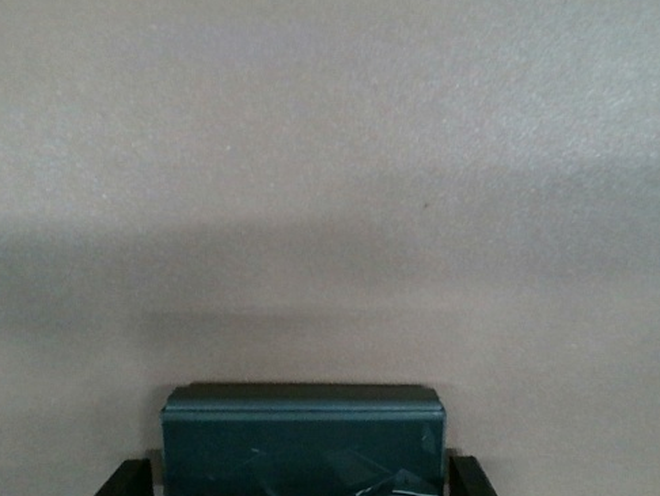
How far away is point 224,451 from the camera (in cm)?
12.9

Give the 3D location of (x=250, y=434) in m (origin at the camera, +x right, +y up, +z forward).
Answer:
(-0.020, -0.046, 0.128)

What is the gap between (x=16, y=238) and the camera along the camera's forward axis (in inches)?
5.50

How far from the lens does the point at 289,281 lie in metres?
0.14

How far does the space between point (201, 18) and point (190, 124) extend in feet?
0.09

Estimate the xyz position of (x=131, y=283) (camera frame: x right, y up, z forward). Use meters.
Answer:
(-0.053, -0.010, 0.140)

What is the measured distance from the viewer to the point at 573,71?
135 millimetres

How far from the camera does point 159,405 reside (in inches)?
5.66

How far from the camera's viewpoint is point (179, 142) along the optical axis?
0.14 meters

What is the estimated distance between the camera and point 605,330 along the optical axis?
0.14 metres

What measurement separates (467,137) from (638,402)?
0.09m

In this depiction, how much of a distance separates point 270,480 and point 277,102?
96 mm

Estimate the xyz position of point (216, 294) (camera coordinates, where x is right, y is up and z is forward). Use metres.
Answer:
(-0.030, -0.012, 0.140)

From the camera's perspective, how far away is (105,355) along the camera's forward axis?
0.14 meters

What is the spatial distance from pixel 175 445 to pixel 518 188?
10.9 centimetres

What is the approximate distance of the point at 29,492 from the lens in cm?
14.6

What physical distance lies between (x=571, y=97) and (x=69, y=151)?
0.425ft

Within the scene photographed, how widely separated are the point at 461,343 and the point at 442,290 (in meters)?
0.02
